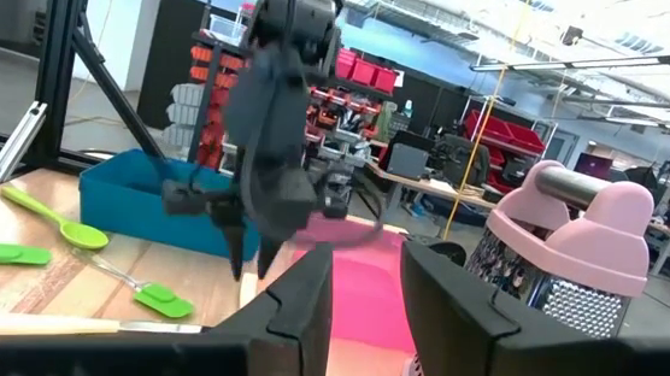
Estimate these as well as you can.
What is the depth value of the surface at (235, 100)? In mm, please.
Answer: approx. 288 mm
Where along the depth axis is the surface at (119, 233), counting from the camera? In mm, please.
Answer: approx. 512 mm
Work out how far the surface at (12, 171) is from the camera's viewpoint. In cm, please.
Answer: approx. 56.5 cm
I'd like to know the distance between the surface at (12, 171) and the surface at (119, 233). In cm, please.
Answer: approx. 21.3 cm
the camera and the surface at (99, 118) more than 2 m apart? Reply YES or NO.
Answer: YES
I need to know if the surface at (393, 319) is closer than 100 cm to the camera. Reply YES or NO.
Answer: YES
